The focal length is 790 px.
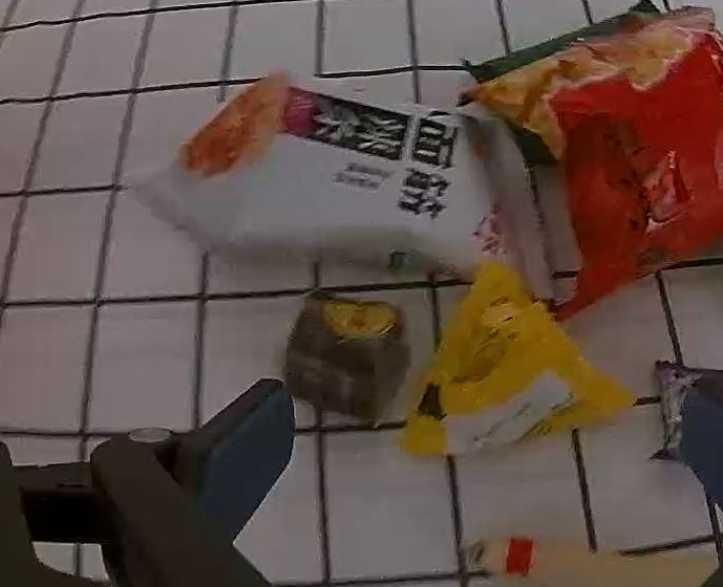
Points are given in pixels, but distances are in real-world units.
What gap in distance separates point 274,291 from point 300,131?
2.09 inches

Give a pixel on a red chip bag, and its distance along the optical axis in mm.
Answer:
[645,157], 203 mm

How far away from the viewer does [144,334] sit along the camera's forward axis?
0.25 meters

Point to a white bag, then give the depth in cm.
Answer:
(331, 189), 23.3 cm

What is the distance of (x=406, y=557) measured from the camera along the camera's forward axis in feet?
0.70

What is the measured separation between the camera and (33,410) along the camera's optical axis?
0.24m

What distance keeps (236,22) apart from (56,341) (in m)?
0.15

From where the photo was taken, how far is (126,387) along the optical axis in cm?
24.1

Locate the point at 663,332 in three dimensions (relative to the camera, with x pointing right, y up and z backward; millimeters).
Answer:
(96, -14, -238)

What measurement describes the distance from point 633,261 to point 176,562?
0.569 feet

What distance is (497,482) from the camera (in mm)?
220

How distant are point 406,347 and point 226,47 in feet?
0.51

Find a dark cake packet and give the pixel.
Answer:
[346, 351]

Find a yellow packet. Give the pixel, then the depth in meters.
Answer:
[509,377], 0.195 meters

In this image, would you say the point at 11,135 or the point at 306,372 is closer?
the point at 306,372

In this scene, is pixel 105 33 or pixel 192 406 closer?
pixel 192 406

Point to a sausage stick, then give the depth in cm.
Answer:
(582, 566), 20.0 cm

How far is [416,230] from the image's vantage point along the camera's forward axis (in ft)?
0.76

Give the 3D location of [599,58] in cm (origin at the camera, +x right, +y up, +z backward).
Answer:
(6.8, 6.8, -21.3)

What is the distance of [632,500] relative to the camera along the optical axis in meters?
0.21

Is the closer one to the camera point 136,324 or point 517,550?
point 517,550

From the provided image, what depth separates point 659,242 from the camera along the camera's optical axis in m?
0.21
